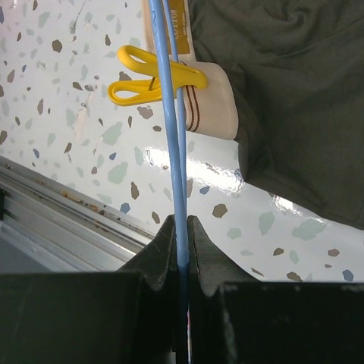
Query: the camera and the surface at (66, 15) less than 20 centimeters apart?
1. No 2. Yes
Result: 1
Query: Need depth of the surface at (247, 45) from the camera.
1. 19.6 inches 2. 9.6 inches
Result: 2
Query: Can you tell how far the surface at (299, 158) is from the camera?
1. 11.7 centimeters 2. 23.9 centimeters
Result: 2
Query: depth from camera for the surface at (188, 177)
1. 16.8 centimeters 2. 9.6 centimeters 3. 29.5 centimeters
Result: 3
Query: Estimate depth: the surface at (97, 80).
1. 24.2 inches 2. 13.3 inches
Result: 2
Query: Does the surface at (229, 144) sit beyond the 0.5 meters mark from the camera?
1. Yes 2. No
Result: 2
